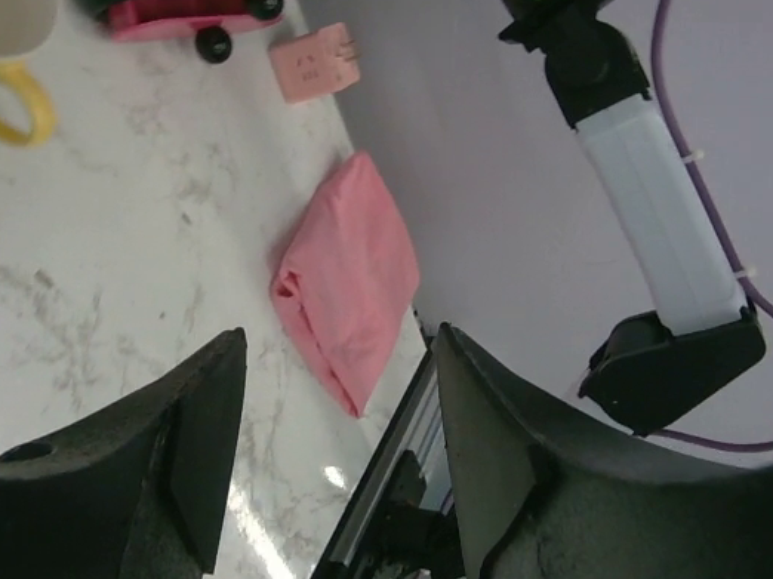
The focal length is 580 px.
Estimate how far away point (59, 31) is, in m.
0.386
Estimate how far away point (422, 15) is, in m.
0.647
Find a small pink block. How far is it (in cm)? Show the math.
Pixel: (314, 65)
Endpoints: (277, 77), (354, 52)
Apparent size = √((354 - 277)² + (77 - 52)²) = 81 px
Real size ≈ 8.1 cm
Distance = focal length × real size / apparent size = 580 × 8.1 / 81 = 58.0 cm
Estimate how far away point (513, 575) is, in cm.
8.2
